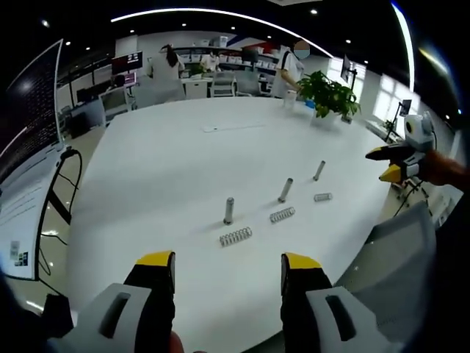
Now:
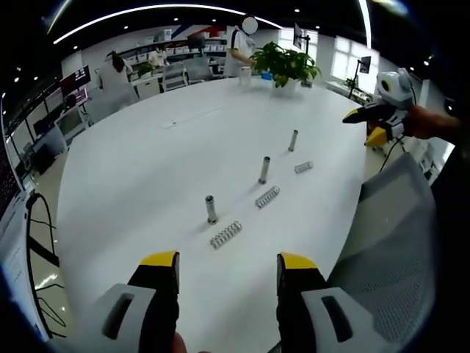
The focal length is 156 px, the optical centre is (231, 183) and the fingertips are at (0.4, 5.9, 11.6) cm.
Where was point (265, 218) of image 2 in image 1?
[276, 232]
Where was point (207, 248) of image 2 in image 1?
[215, 245]
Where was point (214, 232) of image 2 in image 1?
[226, 231]
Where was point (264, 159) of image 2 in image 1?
[288, 180]
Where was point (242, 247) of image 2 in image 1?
[249, 252]
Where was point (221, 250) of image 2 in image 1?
[228, 249]
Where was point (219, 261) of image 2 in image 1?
[225, 259]
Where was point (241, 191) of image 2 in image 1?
[259, 204]
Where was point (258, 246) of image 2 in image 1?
[261, 254]
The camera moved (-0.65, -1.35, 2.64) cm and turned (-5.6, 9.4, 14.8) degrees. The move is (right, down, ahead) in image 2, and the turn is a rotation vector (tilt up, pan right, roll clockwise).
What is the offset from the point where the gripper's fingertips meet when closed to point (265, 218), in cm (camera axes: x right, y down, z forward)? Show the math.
In image 1: (276, 232)
Lens distortion: too large to triangulate
Depth by eye ≈ 25.1 cm
Right of the camera ≈ 5.8 cm
Down from the camera ≈ 5.7 cm
Offset = (right, down, depth) - fingertips = (5.8, 5.7, 25.1) - (0.4, 5.9, 11.6) = (5.4, -0.2, 13.5) cm
Between the fingers? no
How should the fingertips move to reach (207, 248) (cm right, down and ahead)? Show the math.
In image 1: (215, 245)
Lens distortion: too large to triangulate
Depth by eye ≈ 21.4 cm
Right of the camera ≈ -3.5 cm
Down from the camera ≈ 9.6 cm
Offset = (right, down, depth) - fingertips = (-3.5, 9.6, 21.4) - (0.4, 5.9, 11.6) = (-3.9, 3.7, 9.8) cm
Between the fingers? no
